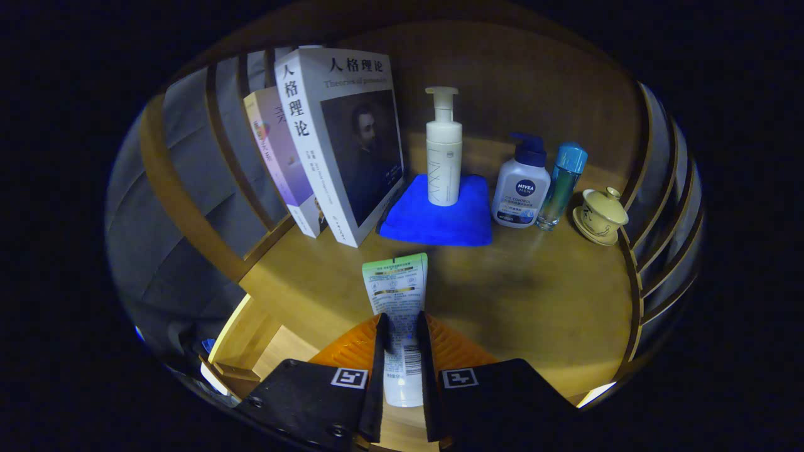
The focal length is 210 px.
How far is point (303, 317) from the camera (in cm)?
18.5
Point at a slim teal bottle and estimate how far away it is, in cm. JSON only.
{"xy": [570, 161], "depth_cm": 15.1}
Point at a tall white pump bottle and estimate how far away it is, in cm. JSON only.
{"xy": [445, 130], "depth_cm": 19.2}
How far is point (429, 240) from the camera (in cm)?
24.0
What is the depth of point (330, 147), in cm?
16.2
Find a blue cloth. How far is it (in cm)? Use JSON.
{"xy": [425, 223], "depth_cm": 24.1}
